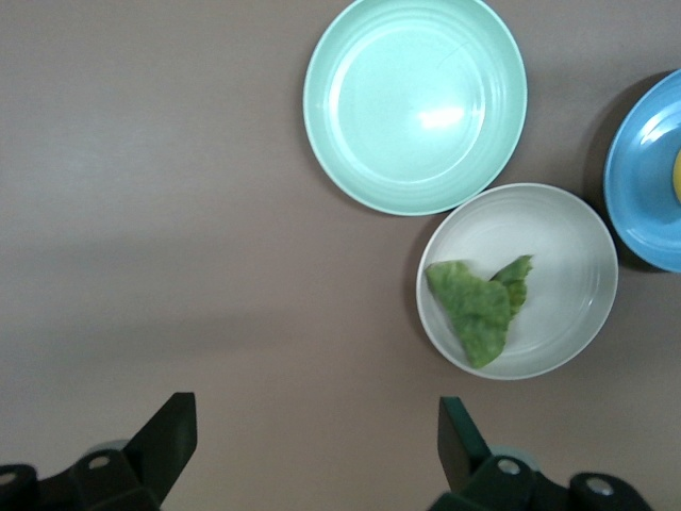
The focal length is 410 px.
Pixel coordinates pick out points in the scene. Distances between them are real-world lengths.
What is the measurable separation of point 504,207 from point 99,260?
15.97 inches

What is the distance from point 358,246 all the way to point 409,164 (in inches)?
3.68

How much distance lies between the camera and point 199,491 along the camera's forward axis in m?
0.467

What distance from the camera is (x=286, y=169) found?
0.398 meters

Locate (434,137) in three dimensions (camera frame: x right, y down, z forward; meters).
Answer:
(0.086, -0.116, 0.390)

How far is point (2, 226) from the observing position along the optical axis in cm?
40.2

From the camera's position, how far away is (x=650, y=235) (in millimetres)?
407

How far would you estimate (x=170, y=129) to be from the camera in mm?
387

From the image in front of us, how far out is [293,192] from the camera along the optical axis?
402 millimetres

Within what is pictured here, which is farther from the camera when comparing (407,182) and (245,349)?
(245,349)

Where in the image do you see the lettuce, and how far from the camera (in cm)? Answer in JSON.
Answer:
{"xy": [481, 307], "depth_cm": 39.5}

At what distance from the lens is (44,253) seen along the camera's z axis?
409mm

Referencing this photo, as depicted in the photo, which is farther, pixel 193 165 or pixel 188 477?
pixel 188 477

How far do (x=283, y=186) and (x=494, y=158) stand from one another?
0.658ft

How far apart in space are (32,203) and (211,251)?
0.178 metres

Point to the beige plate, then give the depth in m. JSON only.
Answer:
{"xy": [575, 266], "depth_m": 0.414}

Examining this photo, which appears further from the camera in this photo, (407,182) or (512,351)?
(512,351)

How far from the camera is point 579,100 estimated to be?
0.388m

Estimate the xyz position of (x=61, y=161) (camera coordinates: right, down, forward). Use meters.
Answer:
(-0.271, -0.095, 0.391)
